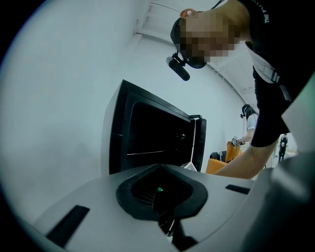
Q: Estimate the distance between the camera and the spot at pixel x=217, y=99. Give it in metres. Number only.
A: 1.377
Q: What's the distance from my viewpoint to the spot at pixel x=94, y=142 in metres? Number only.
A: 0.657
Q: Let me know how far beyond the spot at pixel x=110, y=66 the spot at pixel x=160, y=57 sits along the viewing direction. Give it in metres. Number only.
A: 0.289
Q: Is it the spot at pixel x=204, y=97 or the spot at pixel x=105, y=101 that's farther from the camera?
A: spot at pixel x=204, y=97
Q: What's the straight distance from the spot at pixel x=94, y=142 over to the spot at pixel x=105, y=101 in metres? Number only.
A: 0.480
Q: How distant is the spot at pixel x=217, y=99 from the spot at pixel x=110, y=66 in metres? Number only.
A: 2.083
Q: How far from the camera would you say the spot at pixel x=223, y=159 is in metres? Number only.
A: 1.066
